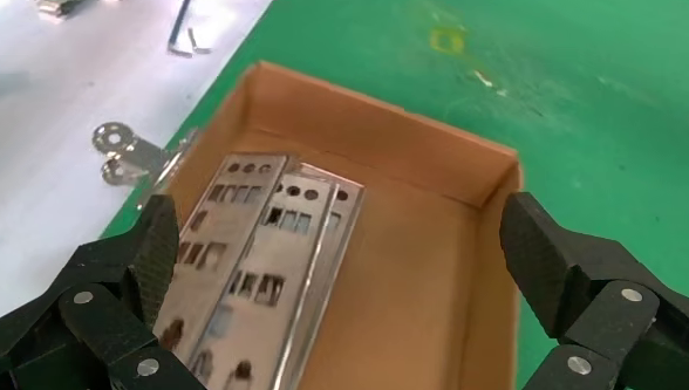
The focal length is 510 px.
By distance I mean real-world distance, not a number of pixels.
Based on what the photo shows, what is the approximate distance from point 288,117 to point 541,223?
21.5 centimetres

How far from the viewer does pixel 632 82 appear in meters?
0.476

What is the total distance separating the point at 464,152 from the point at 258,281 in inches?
5.70

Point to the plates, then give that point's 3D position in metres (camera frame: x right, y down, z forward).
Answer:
(261, 265), at (-0.045, 0.038, 0.276)

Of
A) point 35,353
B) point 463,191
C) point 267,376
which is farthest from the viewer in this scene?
point 463,191

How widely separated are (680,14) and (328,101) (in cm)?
48.3

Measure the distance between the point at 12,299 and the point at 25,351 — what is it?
0.198 m

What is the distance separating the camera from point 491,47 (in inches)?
18.47

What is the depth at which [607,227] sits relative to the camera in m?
0.362

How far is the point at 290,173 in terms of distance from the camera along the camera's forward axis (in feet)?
1.048

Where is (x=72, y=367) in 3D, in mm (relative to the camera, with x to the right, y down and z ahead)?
(-55, 35, 99)

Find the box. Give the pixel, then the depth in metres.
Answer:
[390,123], 0.311 metres

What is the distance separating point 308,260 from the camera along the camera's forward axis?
284 mm

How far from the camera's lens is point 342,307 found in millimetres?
283

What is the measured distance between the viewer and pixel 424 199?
34.0 cm

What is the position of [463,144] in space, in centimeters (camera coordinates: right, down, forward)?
(7.0, -3.0, 31.0)

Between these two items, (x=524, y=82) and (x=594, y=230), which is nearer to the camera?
(x=594, y=230)

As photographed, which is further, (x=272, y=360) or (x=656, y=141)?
(x=656, y=141)

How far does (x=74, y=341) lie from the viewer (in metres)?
0.097
